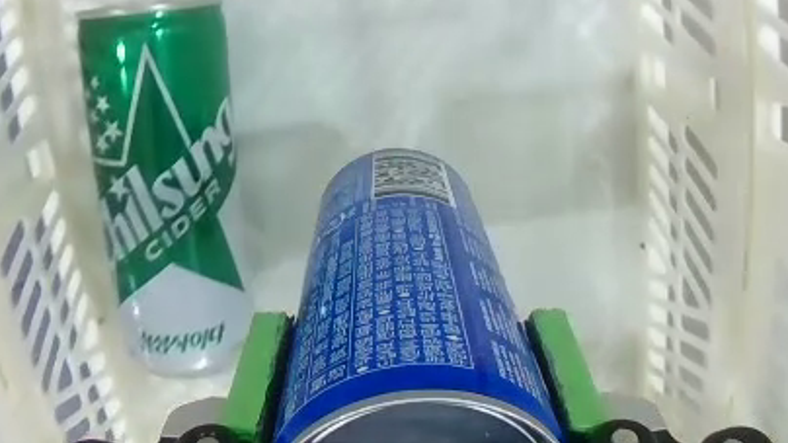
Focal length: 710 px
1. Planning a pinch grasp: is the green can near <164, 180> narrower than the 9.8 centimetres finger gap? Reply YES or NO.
YES
